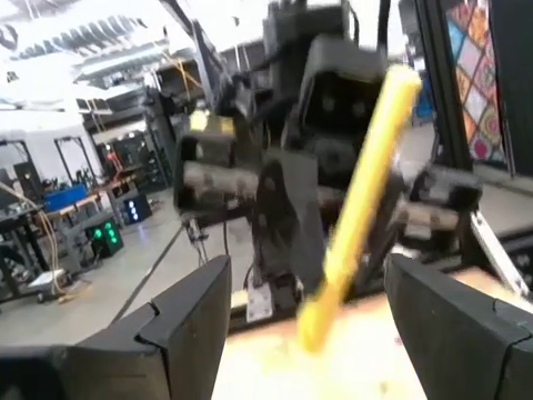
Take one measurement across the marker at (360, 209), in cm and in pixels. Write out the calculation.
Real size ~ 1.3 cm
Edge pixels: (343, 204), (376, 215)
Size in the image = sqrt((376 - 343)**2 + (215 - 204)**2) = 35 px
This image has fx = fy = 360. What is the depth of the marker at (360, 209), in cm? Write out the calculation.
Depth = focal length * real size / size in the image = 360 * 1.3 / 35 = 13.4 cm
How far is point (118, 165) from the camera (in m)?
5.470
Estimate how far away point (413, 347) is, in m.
0.089
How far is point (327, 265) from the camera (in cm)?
15.3
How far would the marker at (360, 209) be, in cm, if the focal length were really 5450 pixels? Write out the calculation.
Depth = focal length * real size / size in the image = 5450 * 1.3 / 35 = 202.4 cm
